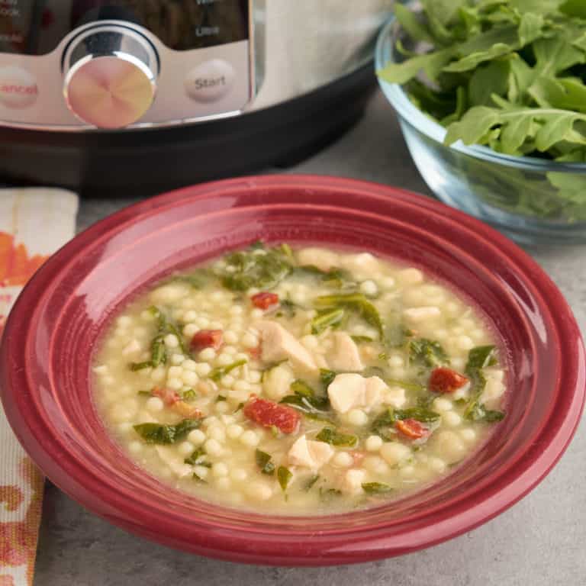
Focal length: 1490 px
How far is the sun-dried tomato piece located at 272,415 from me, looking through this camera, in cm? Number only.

57.0

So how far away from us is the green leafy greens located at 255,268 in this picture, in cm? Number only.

65.0

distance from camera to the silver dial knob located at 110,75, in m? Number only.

0.627

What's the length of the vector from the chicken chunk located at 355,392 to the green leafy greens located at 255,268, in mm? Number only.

96

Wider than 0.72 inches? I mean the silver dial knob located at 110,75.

Yes.

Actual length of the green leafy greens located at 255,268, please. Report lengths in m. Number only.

0.033

